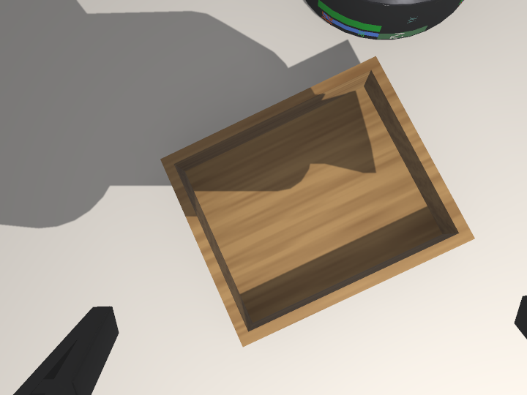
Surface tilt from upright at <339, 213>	90°
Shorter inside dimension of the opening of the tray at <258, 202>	7cm
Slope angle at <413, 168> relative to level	90°
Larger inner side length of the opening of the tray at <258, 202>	9cm
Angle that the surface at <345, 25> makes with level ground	90°
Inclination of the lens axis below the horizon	82°
